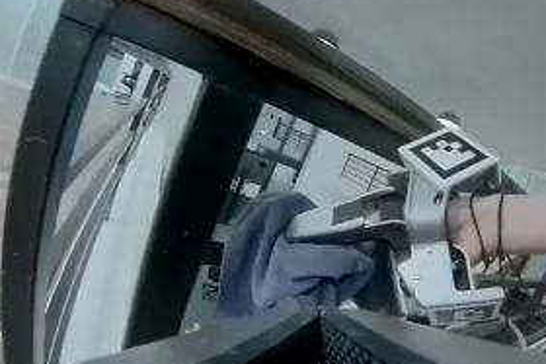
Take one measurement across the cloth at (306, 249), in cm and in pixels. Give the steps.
Physical span ≈ 12.5 cm
Endpoints: (224, 258), (356, 245)
Span in the image = √((356 - 224)² + (258 - 245)²) = 133 px
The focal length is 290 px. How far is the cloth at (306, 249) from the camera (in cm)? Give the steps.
Depth = focal length · physical span / span in the image = 290 · 12.5 / 133 = 27.3 cm
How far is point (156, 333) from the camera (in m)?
0.300
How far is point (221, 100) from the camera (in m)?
0.272
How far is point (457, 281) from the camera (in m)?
0.215
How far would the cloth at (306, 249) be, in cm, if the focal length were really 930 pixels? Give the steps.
Depth = focal length · physical span / span in the image = 930 · 12.5 / 133 = 87.4 cm
